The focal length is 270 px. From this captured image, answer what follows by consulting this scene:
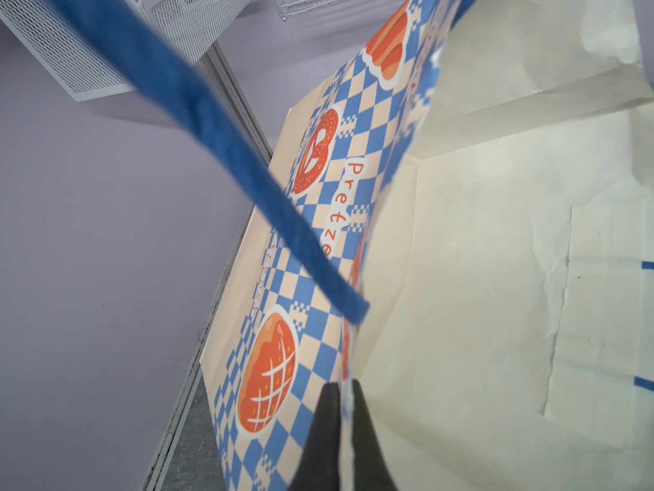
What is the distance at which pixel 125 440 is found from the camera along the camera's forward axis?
0.381m

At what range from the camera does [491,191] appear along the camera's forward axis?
0.236 metres

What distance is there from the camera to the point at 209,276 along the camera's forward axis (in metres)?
0.527

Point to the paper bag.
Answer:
(312, 237)

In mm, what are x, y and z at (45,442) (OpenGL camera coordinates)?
(-302, -198, -309)

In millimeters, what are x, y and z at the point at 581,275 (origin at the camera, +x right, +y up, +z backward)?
(186, -21, -196)

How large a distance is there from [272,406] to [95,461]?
0.393 meters

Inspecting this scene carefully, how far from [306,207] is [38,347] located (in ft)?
1.166

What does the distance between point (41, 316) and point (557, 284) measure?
19.50 inches

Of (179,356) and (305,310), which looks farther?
(179,356)

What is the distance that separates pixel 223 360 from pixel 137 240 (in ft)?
1.065

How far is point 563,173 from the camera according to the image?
0.196m

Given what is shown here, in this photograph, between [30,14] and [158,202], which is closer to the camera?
[30,14]

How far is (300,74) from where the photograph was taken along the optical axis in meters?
0.540

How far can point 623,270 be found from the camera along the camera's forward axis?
182 mm

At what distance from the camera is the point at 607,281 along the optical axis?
0.612ft

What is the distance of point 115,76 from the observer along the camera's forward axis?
0.278 metres

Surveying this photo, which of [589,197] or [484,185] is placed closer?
[589,197]
